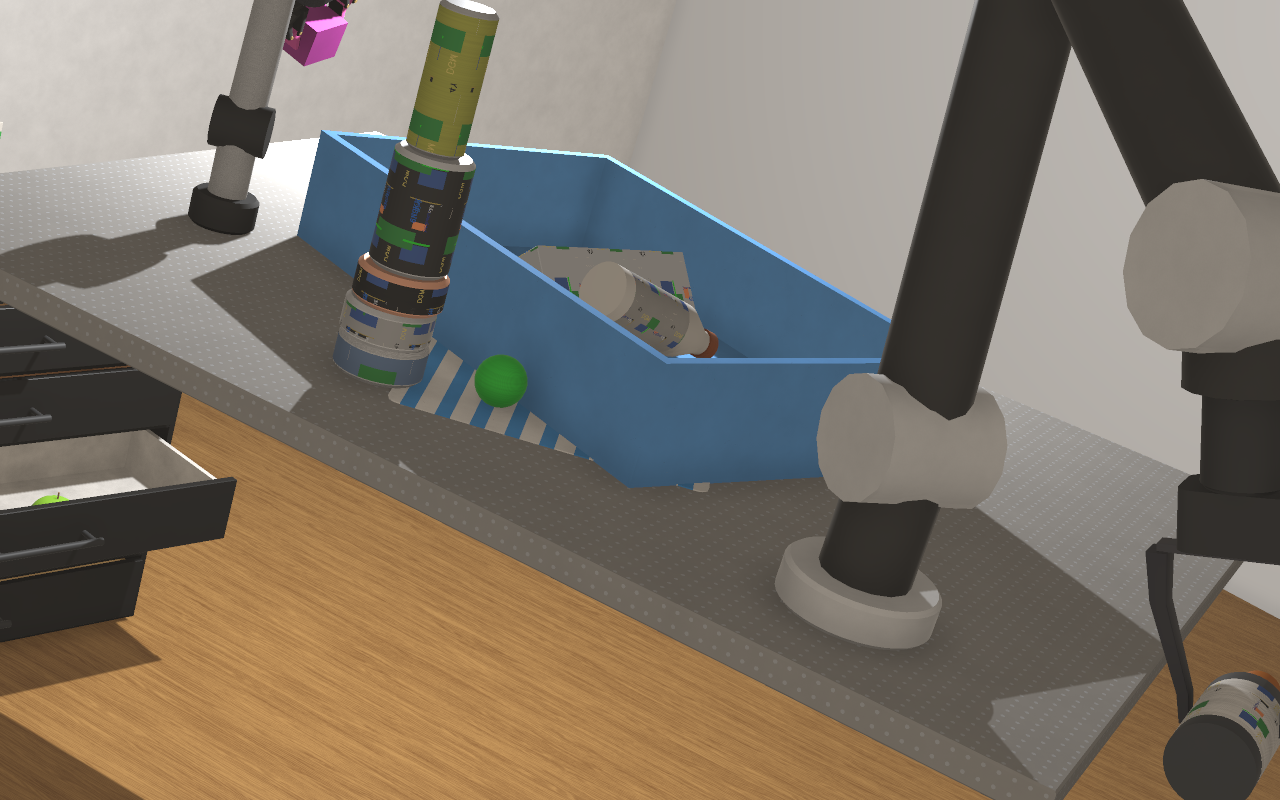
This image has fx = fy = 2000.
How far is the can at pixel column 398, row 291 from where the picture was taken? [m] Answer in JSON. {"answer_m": 1.78}
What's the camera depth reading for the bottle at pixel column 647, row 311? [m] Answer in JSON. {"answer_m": 1.88}
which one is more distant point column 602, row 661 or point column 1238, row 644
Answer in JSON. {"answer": "point column 1238, row 644"}
